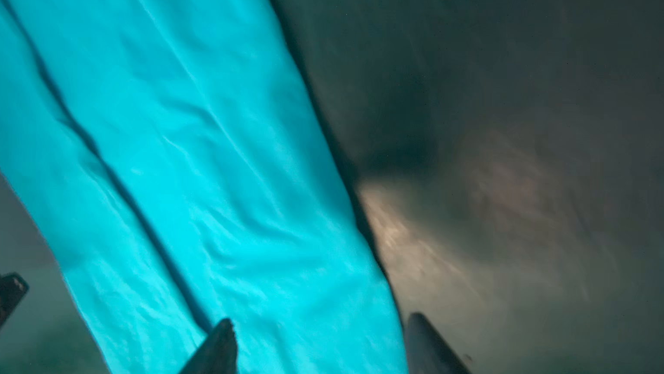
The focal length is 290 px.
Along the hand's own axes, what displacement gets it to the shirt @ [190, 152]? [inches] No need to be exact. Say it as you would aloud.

left by three inches; up by one inch; forward by three inches

